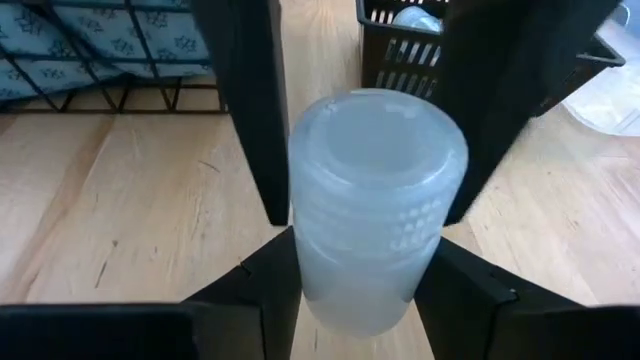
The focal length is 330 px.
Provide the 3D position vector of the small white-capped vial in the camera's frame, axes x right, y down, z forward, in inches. (0.4, 0.1, 2.1)
